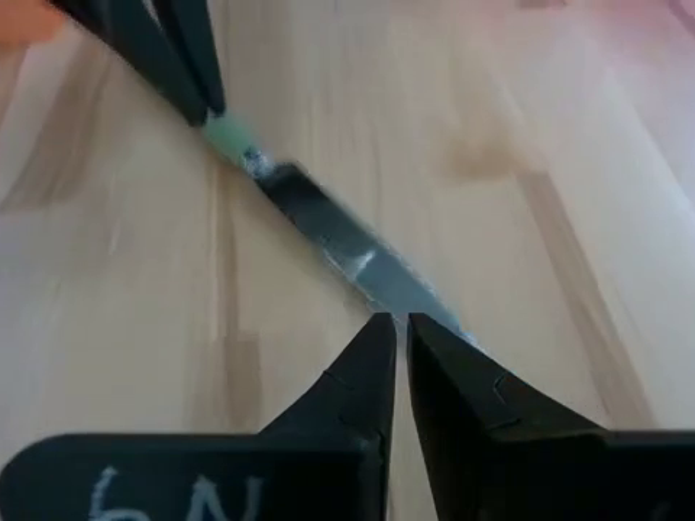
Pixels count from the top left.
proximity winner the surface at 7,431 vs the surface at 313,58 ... The surface at 7,431.
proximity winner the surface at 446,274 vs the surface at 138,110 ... The surface at 446,274.
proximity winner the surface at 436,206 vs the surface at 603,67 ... The surface at 436,206.
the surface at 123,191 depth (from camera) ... 18 centimeters.
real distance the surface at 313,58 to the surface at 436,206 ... 10 centimeters.
